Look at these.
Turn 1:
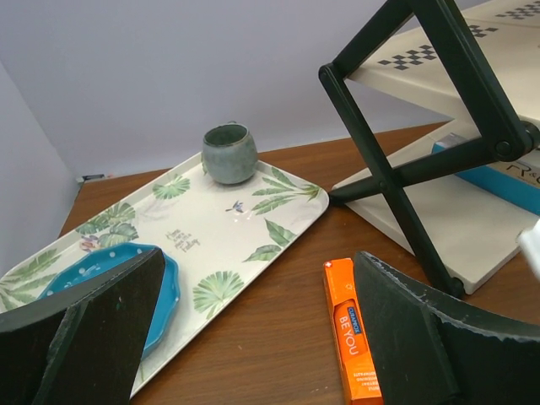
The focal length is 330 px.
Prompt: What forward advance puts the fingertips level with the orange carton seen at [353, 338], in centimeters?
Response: 4.4cm

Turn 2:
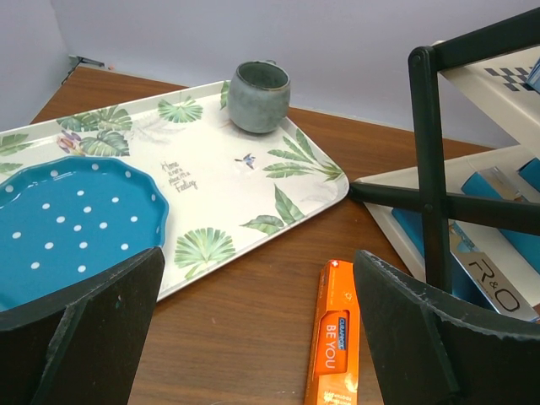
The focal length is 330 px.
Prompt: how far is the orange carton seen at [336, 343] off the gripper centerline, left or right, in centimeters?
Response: 6.8cm to the right

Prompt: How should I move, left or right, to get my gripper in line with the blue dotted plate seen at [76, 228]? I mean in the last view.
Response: left

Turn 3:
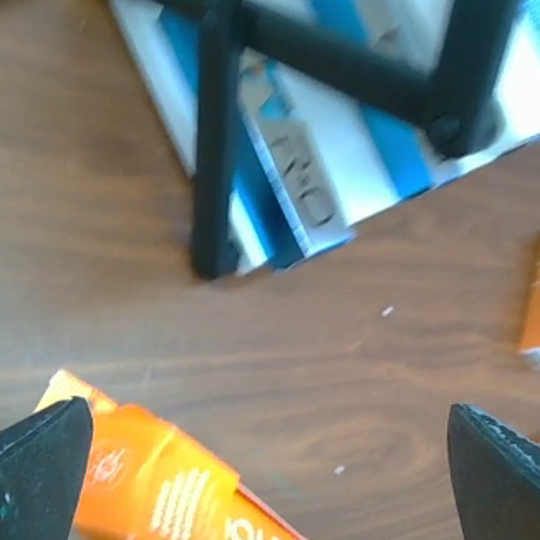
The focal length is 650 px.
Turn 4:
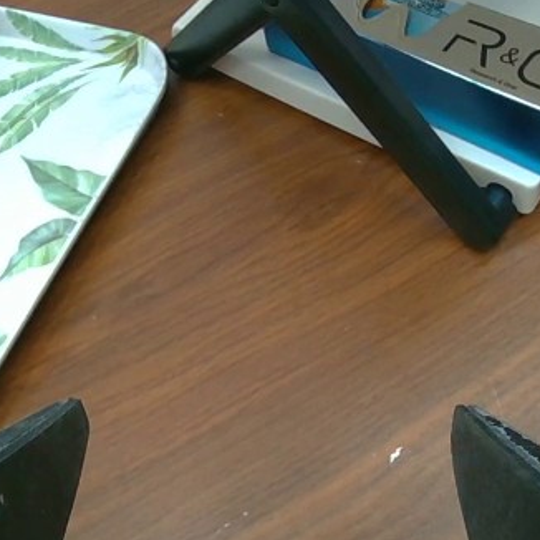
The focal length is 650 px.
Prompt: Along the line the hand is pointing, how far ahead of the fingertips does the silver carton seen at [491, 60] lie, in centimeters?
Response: 20.6cm

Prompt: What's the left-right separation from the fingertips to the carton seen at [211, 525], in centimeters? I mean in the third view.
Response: 2.2cm to the left

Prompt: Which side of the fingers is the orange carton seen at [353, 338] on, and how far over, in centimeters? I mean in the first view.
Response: 9.0cm to the right

